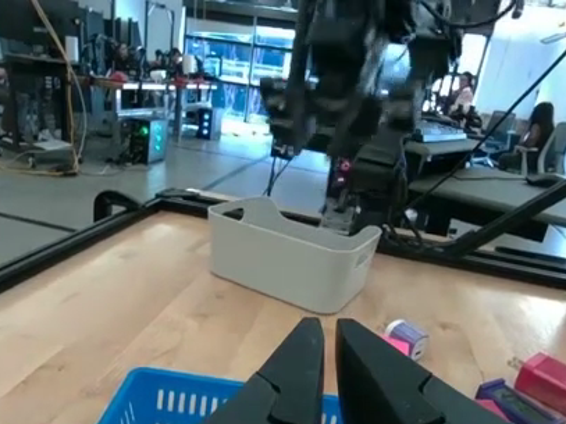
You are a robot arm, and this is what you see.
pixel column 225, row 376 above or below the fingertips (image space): below
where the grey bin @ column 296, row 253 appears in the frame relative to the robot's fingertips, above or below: above
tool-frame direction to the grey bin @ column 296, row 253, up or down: down
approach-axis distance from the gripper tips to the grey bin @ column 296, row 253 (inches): 14.7
